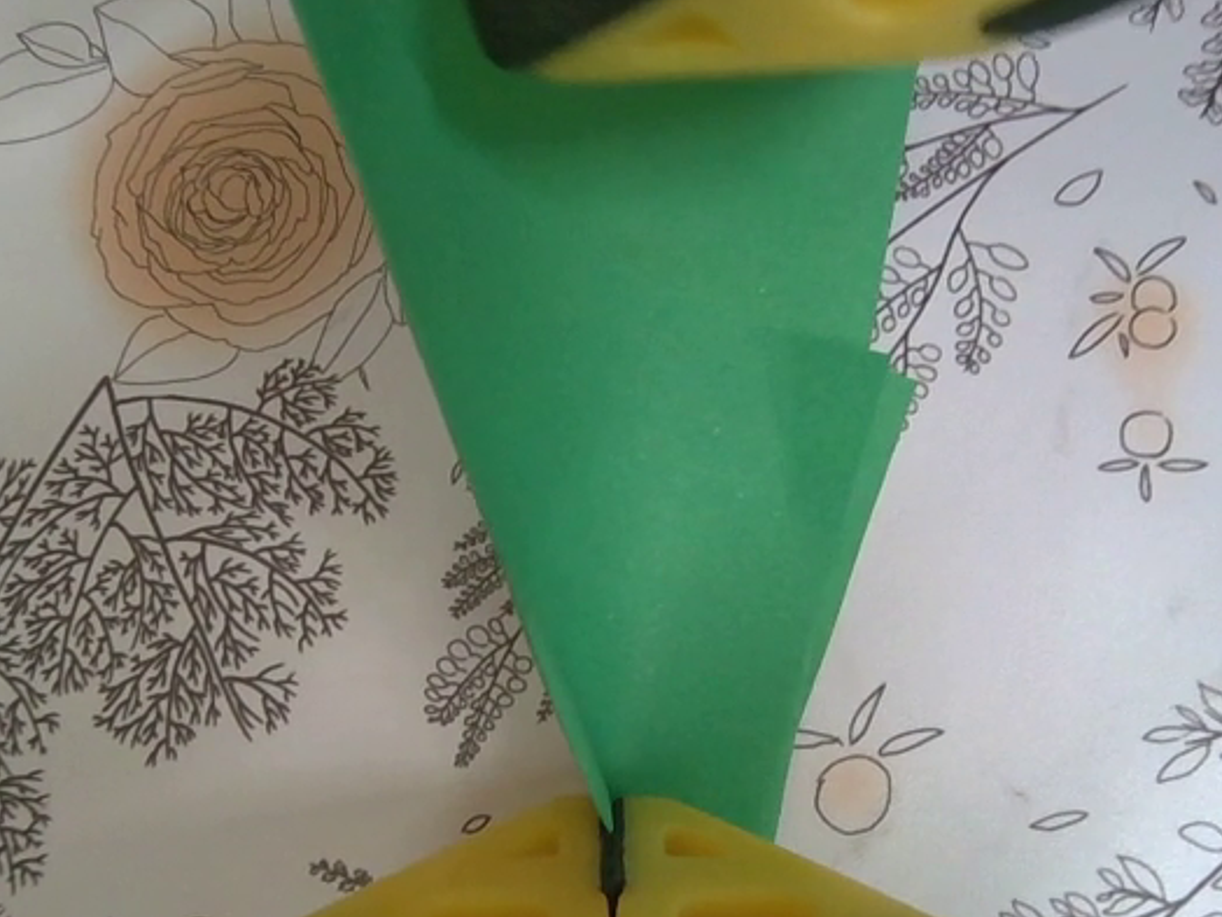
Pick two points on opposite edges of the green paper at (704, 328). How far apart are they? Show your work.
True size ≈ 5.3 cm
Edge pixels: (448, 421), (878, 265)
Size in the image = √((878 − 448)² + (421 − 265)²) = 457 px
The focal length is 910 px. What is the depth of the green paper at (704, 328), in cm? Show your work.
Distance = focal length × true size ÷ size in the image = 910 × 5.3 ÷ 457 = 10.6 cm
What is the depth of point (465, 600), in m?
0.10
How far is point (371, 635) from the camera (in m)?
0.10
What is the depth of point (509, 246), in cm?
9.8
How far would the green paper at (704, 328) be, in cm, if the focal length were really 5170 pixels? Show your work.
Distance = focal length × true size ÷ size in the image = 5170 × 5.3 ÷ 457 = 60.0 cm
